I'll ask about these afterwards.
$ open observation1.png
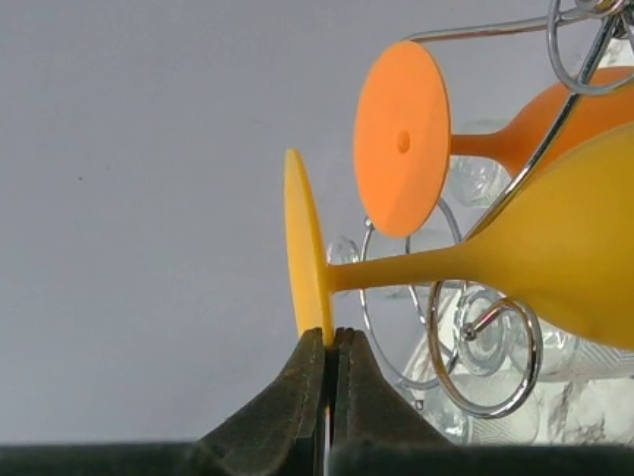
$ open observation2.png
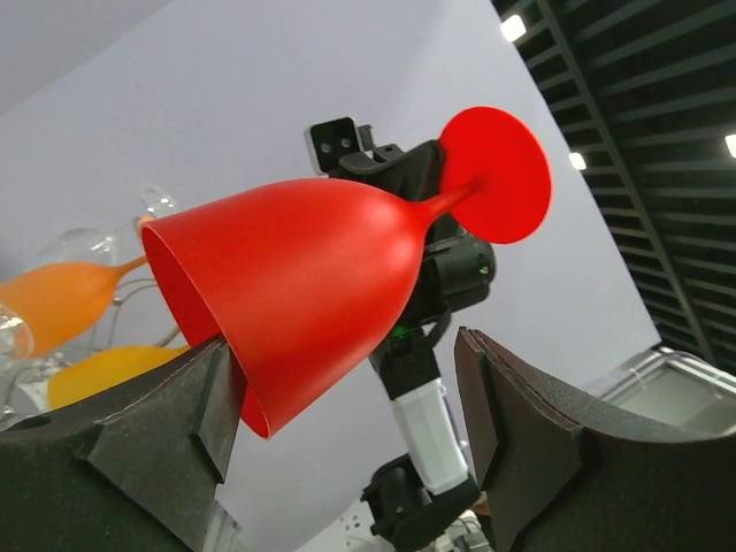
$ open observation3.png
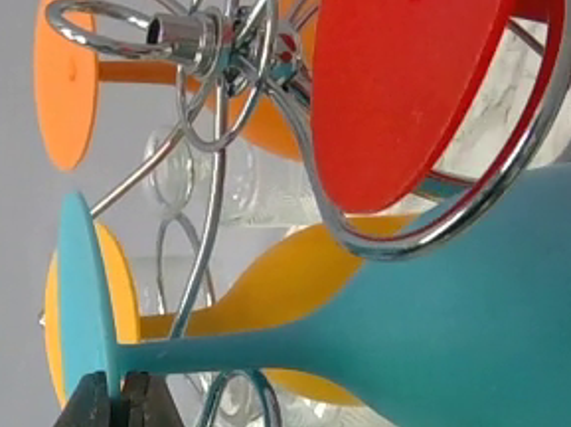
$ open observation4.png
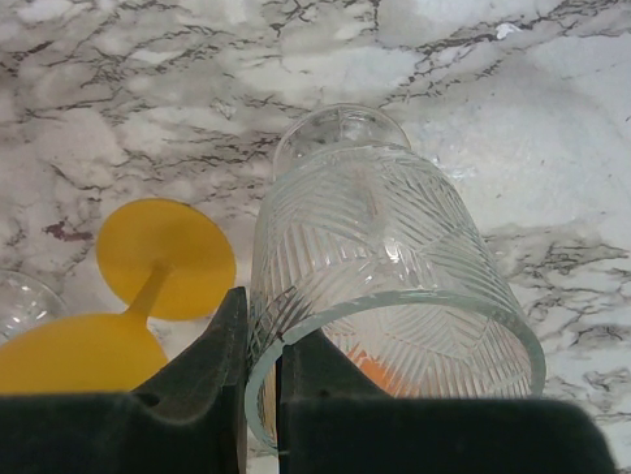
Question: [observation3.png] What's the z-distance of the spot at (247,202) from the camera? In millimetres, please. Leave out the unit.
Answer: 472

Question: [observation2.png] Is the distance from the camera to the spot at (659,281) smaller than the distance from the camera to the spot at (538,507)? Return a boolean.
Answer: False

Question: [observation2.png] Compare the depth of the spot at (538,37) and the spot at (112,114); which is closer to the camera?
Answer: spot at (112,114)

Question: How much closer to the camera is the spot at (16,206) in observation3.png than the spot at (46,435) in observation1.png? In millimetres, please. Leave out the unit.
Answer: 239

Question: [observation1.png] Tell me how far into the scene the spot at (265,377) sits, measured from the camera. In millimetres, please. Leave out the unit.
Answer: 918

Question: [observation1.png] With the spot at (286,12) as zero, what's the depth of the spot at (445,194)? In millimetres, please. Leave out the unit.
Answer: -117

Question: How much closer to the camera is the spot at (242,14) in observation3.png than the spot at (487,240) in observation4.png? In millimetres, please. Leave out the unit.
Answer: 41

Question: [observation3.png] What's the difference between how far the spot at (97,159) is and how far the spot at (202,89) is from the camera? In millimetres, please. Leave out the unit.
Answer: 449

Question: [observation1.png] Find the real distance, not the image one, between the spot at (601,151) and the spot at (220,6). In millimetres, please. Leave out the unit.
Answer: 437

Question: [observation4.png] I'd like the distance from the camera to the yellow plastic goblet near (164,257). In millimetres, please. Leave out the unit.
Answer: 266

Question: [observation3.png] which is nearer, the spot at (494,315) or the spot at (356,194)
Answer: spot at (356,194)

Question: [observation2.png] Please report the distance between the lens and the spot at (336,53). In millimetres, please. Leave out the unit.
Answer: 744

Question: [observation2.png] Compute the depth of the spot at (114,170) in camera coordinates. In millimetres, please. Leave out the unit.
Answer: 755

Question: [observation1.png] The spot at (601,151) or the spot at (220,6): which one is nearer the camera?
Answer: spot at (601,151)

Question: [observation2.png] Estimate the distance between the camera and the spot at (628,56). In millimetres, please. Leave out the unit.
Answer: 1950

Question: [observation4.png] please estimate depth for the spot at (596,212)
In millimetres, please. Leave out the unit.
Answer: 249

